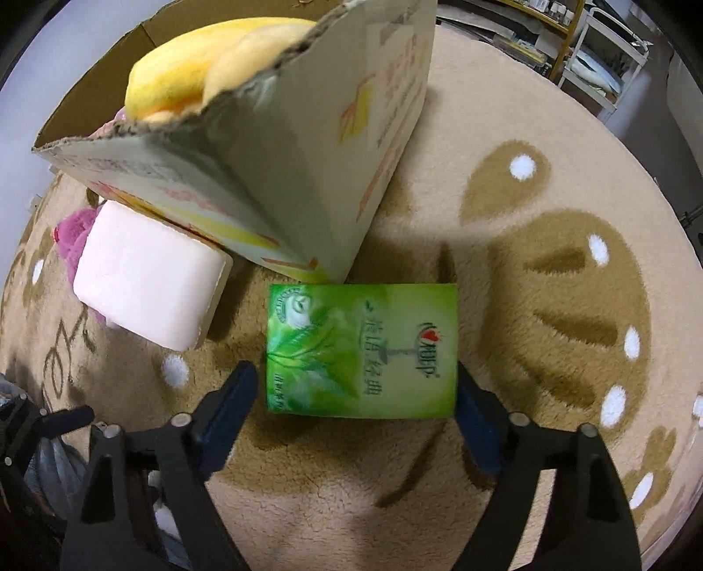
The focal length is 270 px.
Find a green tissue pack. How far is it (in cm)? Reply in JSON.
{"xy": [363, 349], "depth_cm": 9.5}
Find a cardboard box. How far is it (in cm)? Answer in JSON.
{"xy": [308, 176], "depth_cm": 5.4}
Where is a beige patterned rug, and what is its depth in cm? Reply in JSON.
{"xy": [549, 286], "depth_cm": 12.1}
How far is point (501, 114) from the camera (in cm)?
15.5
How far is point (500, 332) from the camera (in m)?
0.119
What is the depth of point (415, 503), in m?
0.103
